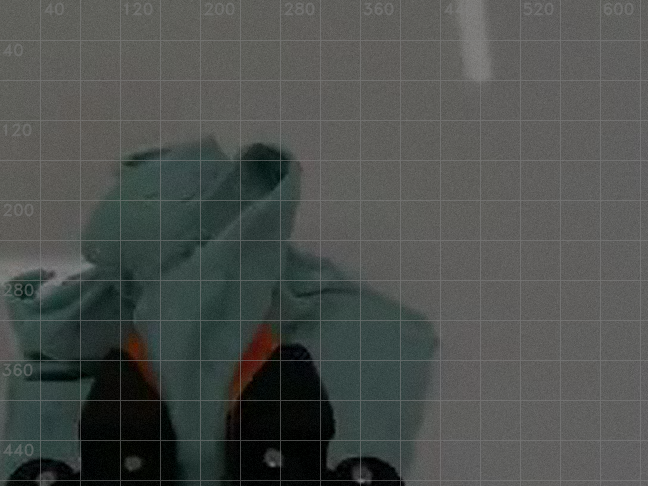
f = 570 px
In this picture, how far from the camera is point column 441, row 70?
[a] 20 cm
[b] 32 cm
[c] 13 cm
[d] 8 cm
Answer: b
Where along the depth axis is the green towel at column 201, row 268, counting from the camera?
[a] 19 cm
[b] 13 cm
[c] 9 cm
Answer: b
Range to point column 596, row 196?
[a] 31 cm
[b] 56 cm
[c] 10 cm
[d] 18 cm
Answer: a
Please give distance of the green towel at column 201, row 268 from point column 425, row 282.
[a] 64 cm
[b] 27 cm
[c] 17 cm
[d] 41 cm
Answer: c
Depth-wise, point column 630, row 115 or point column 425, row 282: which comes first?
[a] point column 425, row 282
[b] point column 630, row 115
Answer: a
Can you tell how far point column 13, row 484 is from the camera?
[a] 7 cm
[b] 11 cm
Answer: b
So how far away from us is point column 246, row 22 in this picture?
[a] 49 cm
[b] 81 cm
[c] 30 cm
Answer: c
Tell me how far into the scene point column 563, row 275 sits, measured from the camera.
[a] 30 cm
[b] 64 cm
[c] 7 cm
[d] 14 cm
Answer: a
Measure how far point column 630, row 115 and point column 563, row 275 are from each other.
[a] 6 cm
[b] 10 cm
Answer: b
